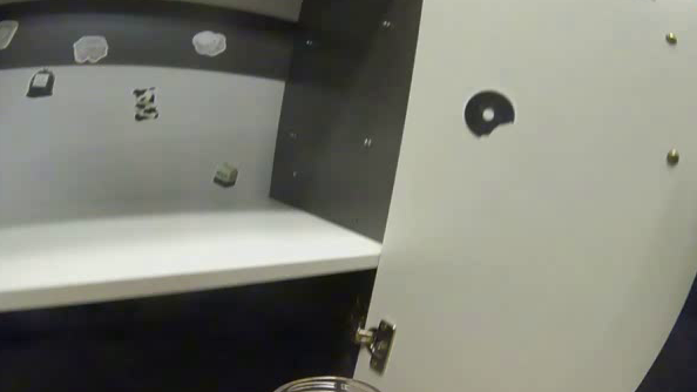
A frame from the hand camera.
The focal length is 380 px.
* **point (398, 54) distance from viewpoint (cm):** 34.7
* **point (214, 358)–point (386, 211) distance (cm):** 27.2
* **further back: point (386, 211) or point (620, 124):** point (386, 211)
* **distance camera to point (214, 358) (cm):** 37.3
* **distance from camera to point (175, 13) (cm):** 40.9
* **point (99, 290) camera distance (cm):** 17.4
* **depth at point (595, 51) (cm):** 19.2
